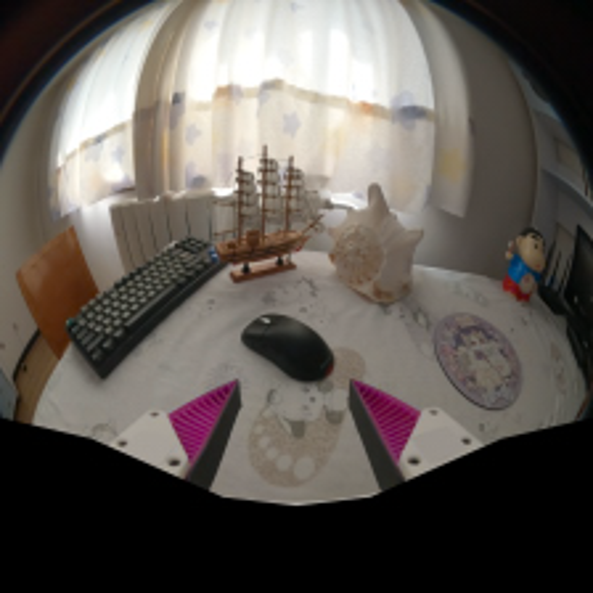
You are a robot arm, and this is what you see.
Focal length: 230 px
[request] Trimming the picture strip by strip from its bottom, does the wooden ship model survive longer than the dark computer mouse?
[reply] yes
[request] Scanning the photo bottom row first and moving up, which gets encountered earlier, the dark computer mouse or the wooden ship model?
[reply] the dark computer mouse
